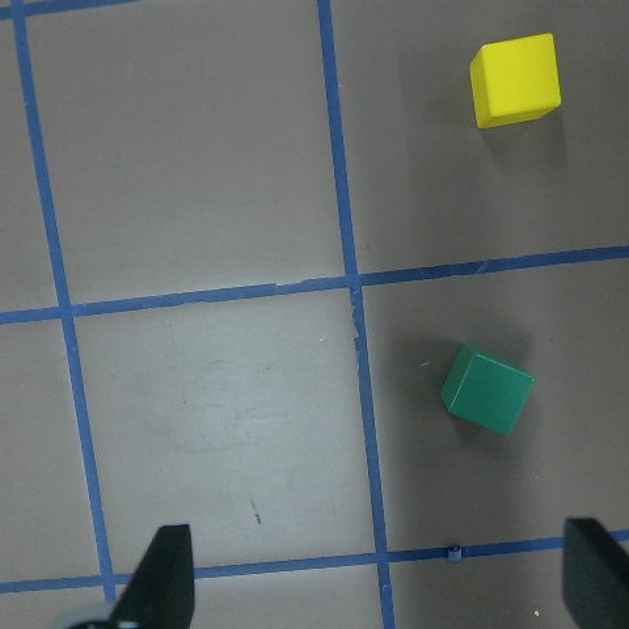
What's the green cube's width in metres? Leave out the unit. 0.058
